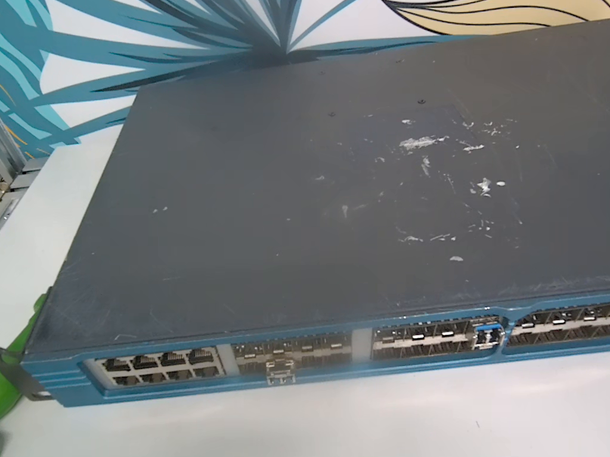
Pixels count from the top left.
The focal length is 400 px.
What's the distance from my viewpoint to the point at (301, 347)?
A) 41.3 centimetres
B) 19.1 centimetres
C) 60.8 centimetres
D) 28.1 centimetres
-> B
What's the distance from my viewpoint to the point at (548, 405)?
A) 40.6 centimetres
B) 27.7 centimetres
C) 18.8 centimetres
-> C
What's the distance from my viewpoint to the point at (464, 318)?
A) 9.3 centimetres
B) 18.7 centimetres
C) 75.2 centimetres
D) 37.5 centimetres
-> B
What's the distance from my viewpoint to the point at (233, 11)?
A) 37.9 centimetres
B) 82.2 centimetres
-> A
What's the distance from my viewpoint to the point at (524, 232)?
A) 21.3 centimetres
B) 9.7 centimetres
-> A
